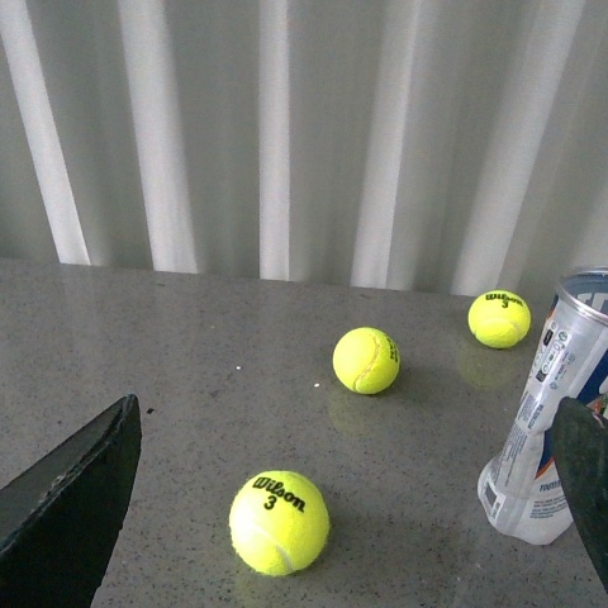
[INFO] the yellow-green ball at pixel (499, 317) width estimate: 6.7 centimetres
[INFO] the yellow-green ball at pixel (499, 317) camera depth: 57.9 centimetres
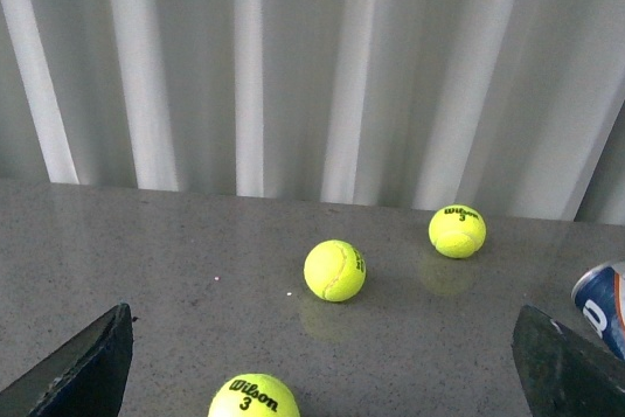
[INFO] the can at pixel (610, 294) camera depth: 44.4 centimetres
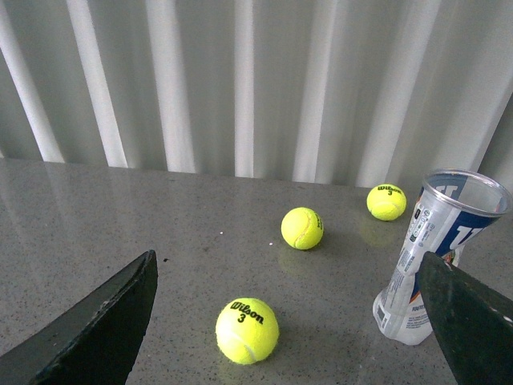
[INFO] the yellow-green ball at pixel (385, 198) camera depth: 58.0 centimetres
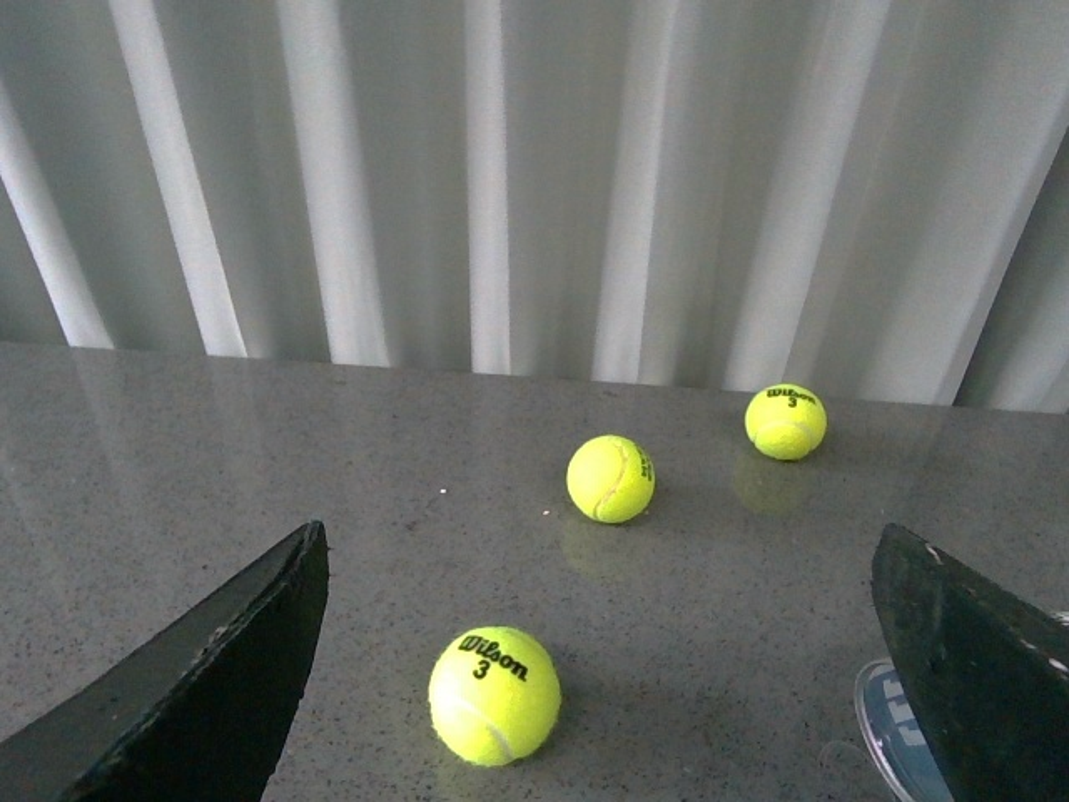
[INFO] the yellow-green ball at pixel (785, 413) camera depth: 58.3 centimetres
